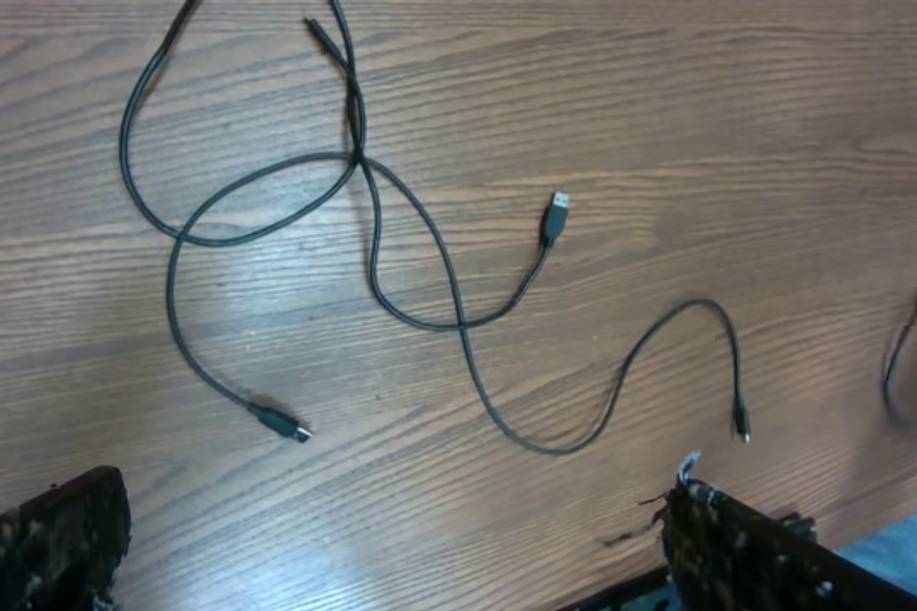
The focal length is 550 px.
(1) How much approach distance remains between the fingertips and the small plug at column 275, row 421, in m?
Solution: 0.240 meters
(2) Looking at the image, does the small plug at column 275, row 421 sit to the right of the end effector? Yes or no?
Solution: no
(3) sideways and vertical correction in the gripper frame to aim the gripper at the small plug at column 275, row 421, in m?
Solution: 0.090 meters left and 0.170 meters down
